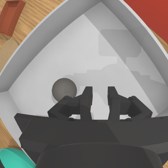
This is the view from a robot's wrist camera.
- Along the direction of approach, how far does the tray at x=7, y=16 lie ahead of the tips?
A. 15.7 cm
B. 65.8 cm
C. 32.2 cm
- A
- how far left or right do the fingers have to go to be in line with the tray at x=7, y=16
A. left: 25.6 cm
B. right: 25.6 cm
- A
- Current distance from fingertips to the coaster at x=7, y=52?
A. 12.3 cm
B. 26.6 cm
- B
- Depth of the ball at x=63, y=89 from the viewer?
A. 16.8 cm
B. 36.9 cm
- A
